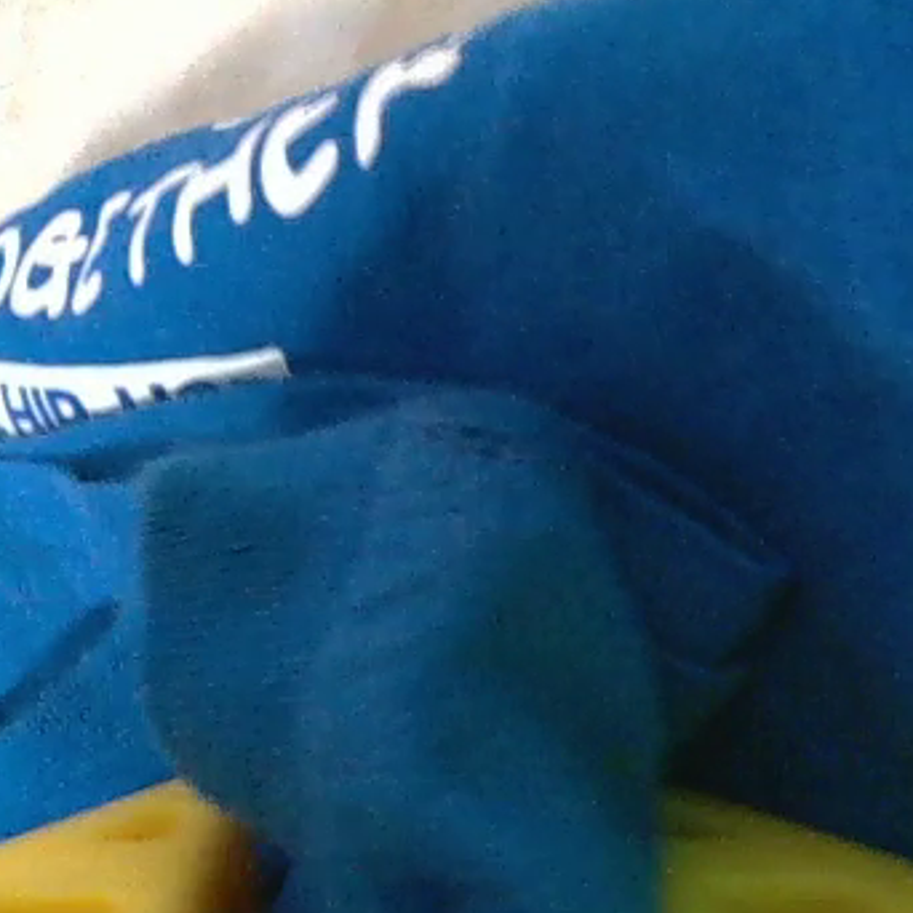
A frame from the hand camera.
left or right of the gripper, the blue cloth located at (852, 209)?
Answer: It's right for the blue cloth located at (852, 209).
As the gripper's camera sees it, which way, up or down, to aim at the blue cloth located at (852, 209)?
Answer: Up, in the image.
